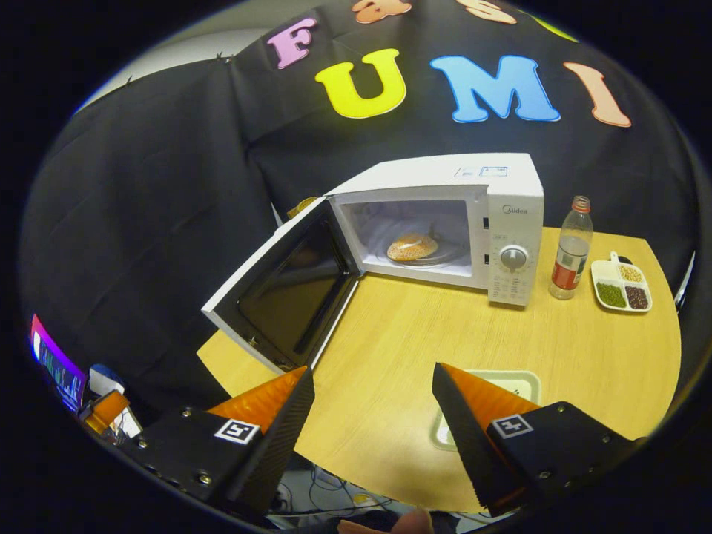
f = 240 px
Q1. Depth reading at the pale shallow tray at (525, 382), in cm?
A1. About 24.4 cm.

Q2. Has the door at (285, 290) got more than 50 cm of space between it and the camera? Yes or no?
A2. No.

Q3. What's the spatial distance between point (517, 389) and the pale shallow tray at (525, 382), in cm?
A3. About 1.8 cm.

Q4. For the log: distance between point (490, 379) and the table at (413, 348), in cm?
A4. About 14.9 cm.

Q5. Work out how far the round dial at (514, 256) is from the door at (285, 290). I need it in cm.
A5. About 36.4 cm.

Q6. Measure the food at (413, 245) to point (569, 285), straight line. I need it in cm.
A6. About 34.1 cm.

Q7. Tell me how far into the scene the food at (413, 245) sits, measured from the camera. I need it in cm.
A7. About 49.8 cm.

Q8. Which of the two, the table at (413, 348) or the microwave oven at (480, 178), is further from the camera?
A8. The table.

